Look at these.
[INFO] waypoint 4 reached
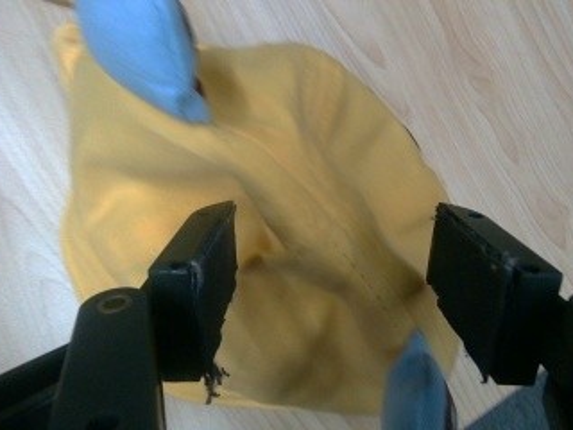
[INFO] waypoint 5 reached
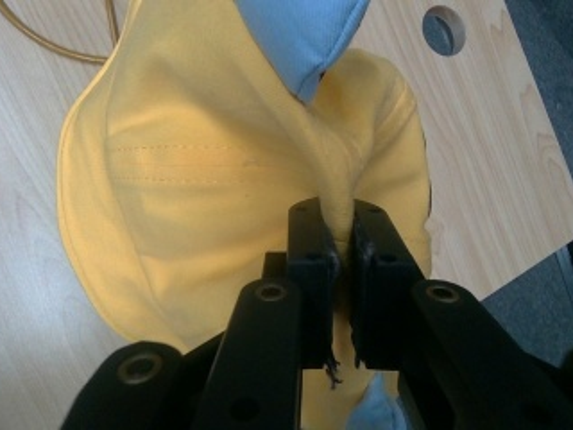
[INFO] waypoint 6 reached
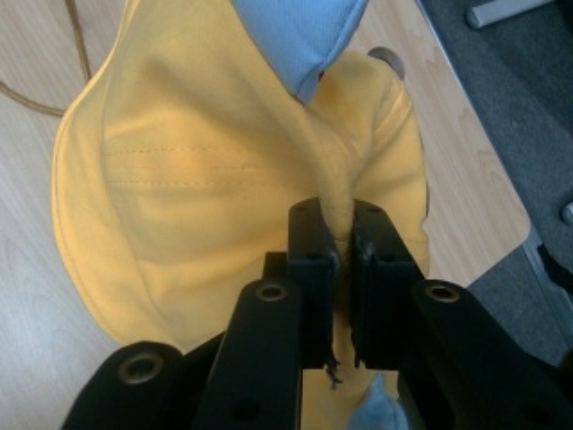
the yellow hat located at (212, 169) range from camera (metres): 0.133
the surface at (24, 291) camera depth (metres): 0.295
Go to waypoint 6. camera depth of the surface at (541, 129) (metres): 1.346
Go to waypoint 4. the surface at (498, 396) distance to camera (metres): 0.248
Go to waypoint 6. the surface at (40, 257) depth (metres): 0.301
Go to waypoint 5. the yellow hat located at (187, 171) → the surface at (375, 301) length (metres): 0.085
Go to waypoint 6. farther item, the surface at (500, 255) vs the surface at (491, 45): surface at (491, 45)
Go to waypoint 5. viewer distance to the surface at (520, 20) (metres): 1.189
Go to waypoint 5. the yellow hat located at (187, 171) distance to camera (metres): 0.137
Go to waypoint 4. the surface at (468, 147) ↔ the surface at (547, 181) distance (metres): 0.065
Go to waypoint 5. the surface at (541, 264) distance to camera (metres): 1.176
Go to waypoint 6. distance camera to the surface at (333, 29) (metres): 0.083
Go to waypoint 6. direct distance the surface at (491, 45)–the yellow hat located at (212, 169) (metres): 1.519
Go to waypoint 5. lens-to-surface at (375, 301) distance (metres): 0.079
